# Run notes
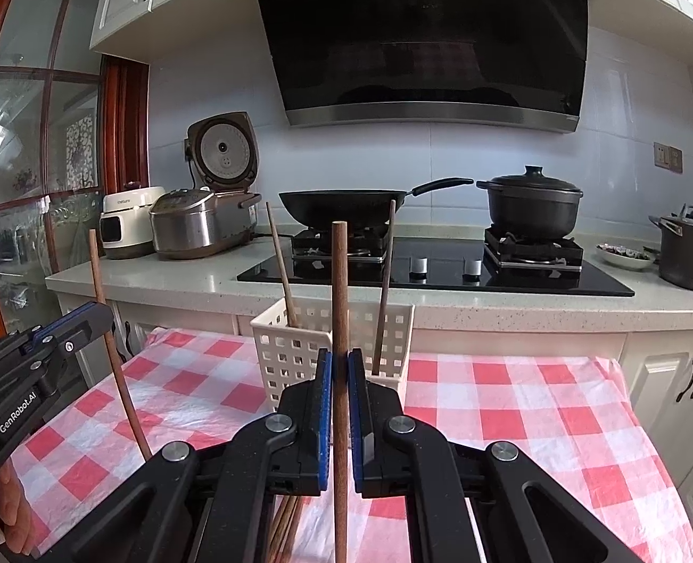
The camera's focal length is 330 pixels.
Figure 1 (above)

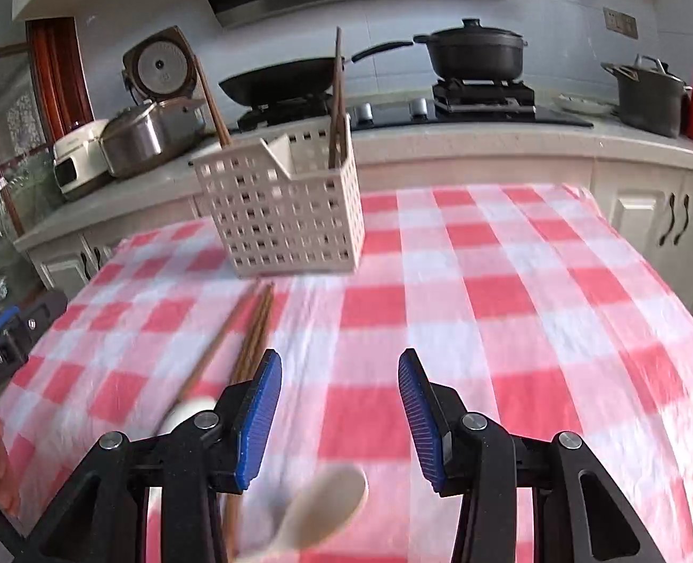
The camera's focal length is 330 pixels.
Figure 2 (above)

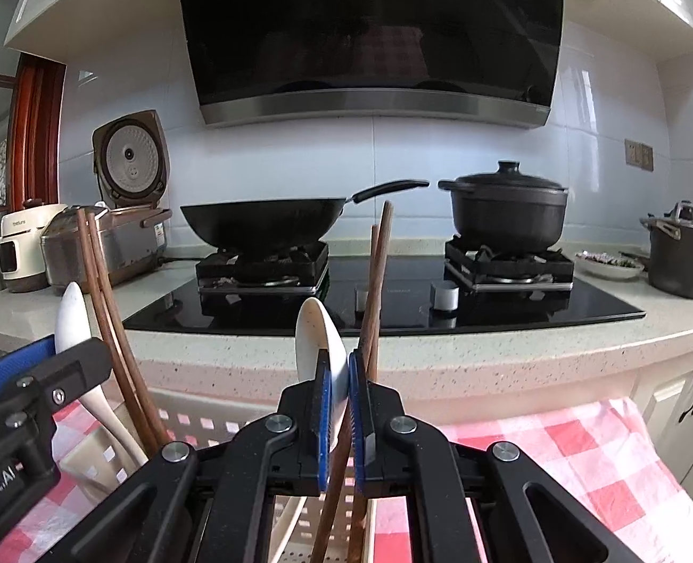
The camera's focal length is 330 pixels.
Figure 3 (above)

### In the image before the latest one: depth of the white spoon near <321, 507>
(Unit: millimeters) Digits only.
135

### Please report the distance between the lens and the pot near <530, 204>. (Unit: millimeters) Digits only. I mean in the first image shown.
593

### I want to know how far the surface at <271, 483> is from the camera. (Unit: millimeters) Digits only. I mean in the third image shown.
63

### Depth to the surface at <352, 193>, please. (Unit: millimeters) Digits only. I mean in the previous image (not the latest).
314

